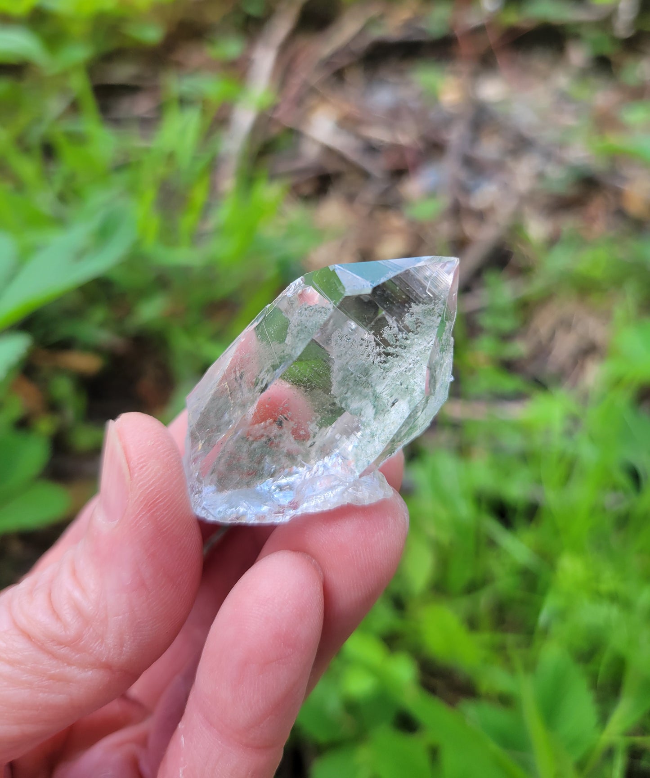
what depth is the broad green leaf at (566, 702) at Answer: 15.0 inches.
